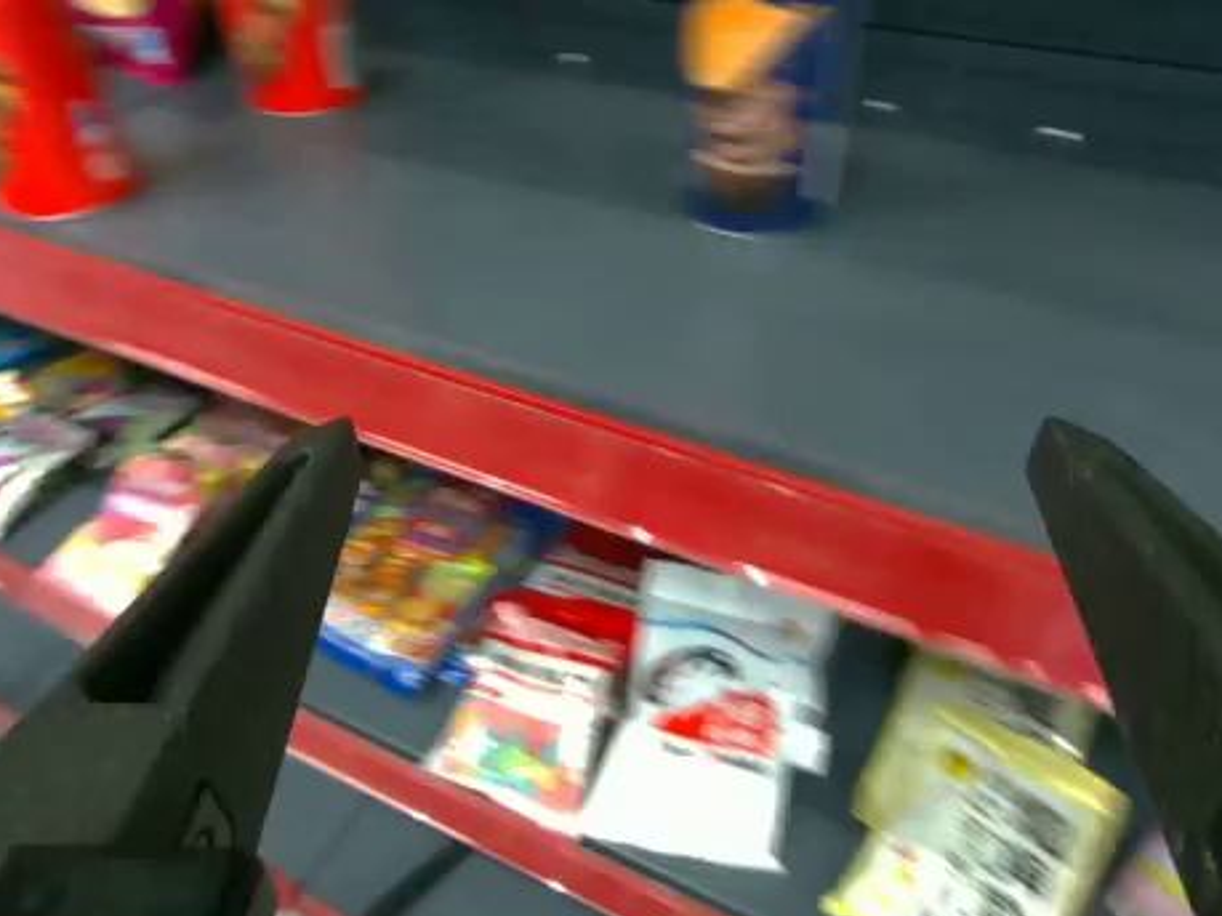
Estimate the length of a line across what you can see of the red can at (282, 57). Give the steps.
True size ~ 6.8 cm
Opposite edges: (232, 57), (352, 57)
Apparent size = 352 - 232 = 120 px
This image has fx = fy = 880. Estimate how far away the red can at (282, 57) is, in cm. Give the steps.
Distance from the camera = focal length * true size / apparent size = 880 * 6.8 / 120 = 49.9 cm
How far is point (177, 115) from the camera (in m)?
0.53
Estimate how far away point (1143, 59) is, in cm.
43.6
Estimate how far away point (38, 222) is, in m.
0.42
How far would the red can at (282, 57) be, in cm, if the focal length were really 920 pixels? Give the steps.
Distance from the camera = focal length * true size / apparent size = 920 * 6.8 / 120 = 52.1 cm
